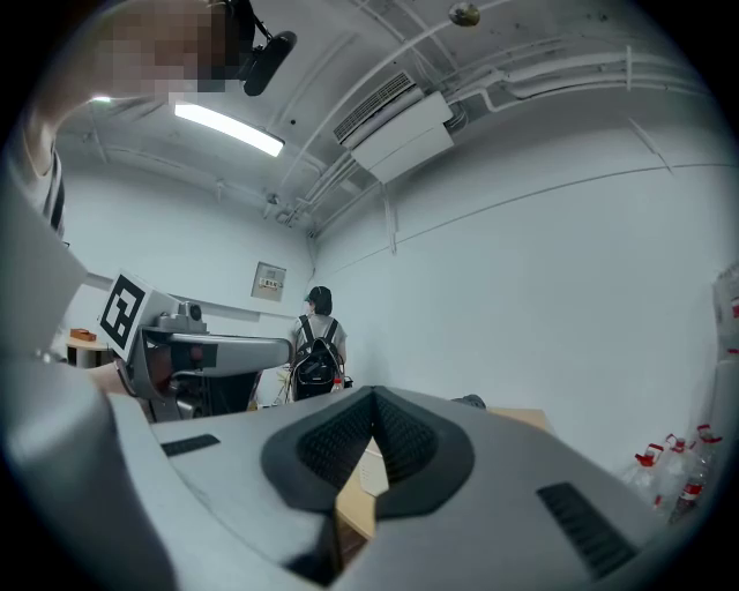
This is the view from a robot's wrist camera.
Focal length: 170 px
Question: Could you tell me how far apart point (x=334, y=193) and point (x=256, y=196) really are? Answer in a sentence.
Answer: Taking depth into account, point (x=334, y=193) and point (x=256, y=196) are 117.0 cm apart.

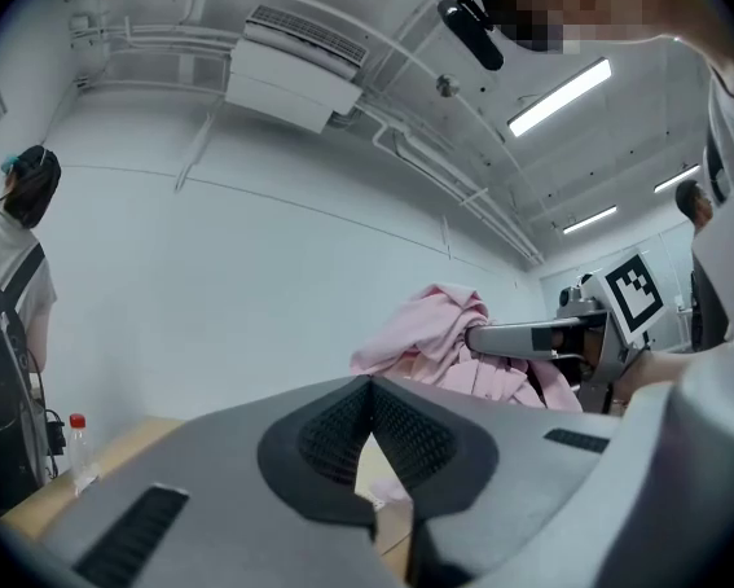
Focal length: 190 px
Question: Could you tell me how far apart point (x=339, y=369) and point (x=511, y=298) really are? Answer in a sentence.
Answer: Taking depth into account, point (x=339, y=369) and point (x=511, y=298) are 363.4 cm apart.

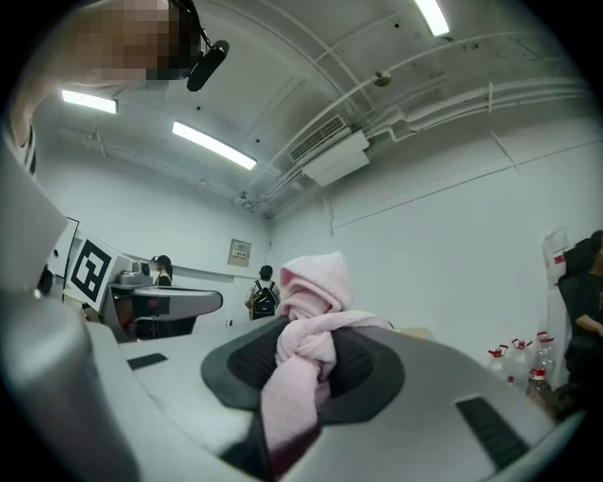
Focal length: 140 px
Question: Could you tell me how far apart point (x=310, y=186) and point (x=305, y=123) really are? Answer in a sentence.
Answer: Taking depth into account, point (x=310, y=186) and point (x=305, y=123) are 116.6 cm apart.

